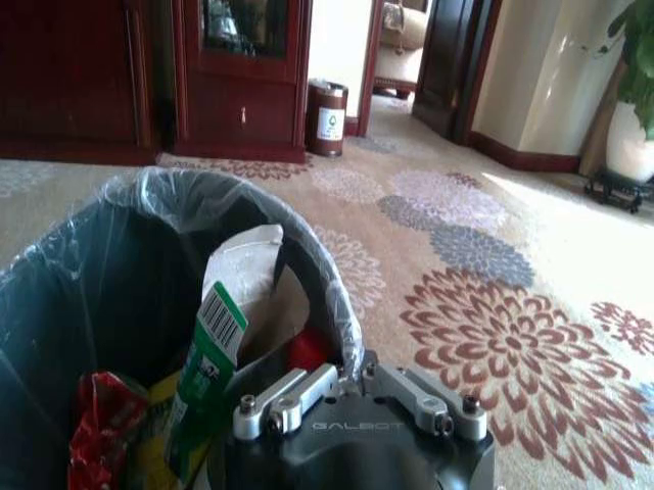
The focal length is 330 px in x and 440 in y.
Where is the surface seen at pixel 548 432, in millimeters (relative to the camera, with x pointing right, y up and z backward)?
(431, -270, -658)

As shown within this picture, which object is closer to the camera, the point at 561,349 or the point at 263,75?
the point at 561,349

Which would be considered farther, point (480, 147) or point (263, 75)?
point (480, 147)

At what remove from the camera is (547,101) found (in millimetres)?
2177

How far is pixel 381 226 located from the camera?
125.1 centimetres

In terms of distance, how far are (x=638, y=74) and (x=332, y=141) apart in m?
1.588

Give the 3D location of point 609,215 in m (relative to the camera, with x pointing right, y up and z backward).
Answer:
(1.511, 0.142, -1.798)

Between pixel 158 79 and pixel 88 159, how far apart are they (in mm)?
395

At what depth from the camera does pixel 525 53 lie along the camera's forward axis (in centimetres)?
216.8

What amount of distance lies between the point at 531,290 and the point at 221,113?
1.327m

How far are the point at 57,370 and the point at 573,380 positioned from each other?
0.954 meters

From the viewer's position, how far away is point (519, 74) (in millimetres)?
2216

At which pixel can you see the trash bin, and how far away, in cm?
(153, 265), 24.2 cm

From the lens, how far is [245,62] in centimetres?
143.2

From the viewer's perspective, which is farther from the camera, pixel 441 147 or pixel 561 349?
pixel 441 147

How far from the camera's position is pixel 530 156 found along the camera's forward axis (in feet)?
7.517

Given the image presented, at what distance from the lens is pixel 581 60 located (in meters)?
2.123

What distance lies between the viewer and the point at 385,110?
3.173 metres

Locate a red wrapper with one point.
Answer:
[97,423]

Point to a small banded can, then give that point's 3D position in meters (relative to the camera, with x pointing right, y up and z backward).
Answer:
(327, 116), at (-0.017, 0.517, -1.715)
